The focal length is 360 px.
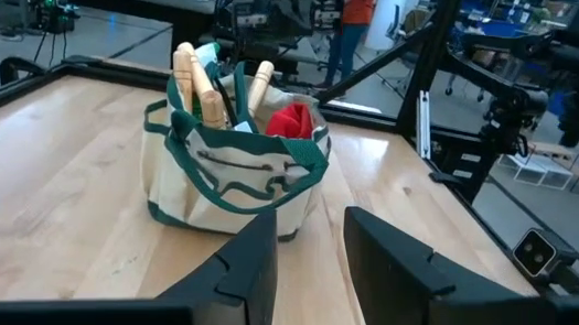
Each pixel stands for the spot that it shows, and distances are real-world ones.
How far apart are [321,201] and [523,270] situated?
0.832 ft

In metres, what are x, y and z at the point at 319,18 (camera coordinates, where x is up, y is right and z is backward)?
(0.237, 0.048, -0.584)

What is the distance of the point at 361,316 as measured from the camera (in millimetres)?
325

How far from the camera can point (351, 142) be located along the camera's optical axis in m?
0.70

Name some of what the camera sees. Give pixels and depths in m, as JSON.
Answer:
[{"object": "red glove", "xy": [289, 121], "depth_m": 0.338}]

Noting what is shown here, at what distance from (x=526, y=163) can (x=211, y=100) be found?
3.52 metres

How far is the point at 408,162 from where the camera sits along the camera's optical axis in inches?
26.72

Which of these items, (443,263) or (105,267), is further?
(105,267)

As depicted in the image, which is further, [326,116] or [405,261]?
[326,116]

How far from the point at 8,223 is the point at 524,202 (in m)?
3.19

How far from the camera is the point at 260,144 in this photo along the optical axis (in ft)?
0.95

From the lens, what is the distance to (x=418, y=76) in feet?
2.51

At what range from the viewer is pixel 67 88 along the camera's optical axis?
2.095 ft

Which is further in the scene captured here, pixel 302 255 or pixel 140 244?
pixel 302 255

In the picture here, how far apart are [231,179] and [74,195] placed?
0.20 meters

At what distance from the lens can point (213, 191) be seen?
0.29 meters

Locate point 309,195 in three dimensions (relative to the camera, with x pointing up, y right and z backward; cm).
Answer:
(-3.3, 1.9, -35.8)

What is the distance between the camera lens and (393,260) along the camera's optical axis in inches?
2.86
